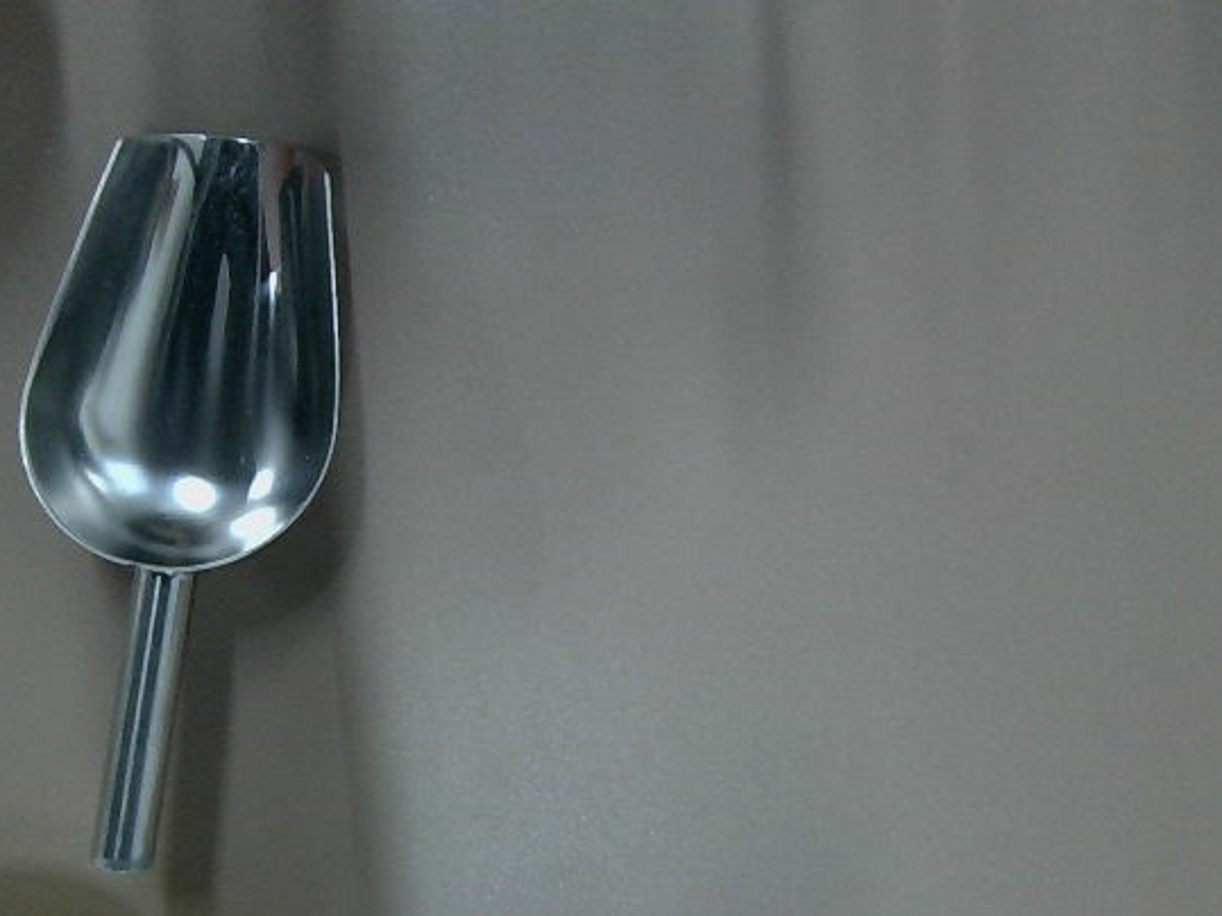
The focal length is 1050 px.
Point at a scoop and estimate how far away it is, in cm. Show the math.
Location: (180, 406)
Edge pixels: (41, 502), (309, 502)
Apparent span = 309 − 41 = 268 px
True span ≈ 8.1 cm
Depth = focal length × true span ÷ apparent span = 1050 × 8.1 ÷ 268 = 31.7 cm
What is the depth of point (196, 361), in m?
0.334
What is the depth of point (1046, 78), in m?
0.358
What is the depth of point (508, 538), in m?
0.371
